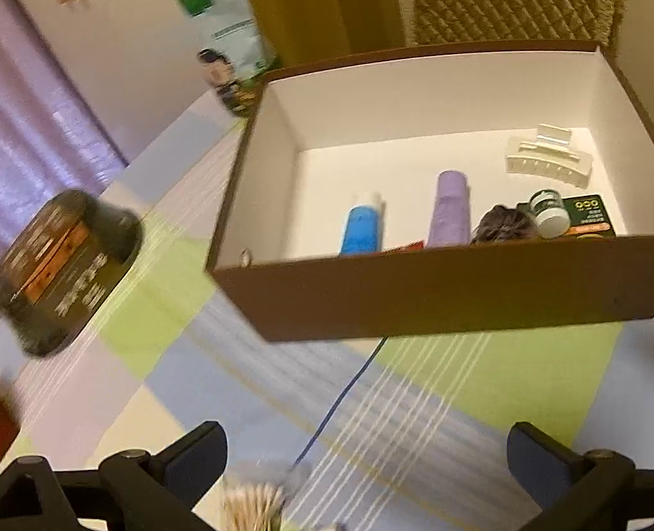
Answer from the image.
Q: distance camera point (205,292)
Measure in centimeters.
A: 47.0 cm
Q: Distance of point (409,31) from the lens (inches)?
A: 40.9 in
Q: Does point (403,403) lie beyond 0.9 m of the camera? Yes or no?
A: no
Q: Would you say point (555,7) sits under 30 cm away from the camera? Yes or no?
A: no
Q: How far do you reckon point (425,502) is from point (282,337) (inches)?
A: 7.2 in
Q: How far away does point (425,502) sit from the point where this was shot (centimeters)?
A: 30.6 cm
